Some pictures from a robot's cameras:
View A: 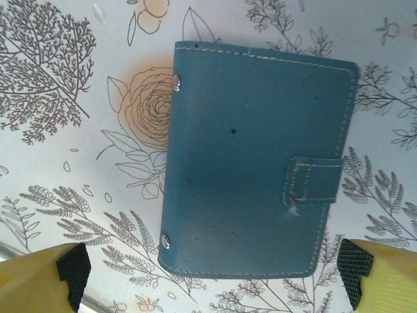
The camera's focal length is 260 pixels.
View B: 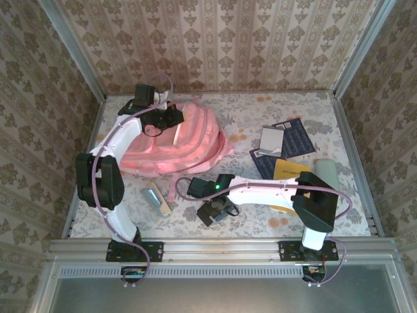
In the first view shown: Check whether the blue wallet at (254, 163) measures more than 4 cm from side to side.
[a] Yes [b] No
a
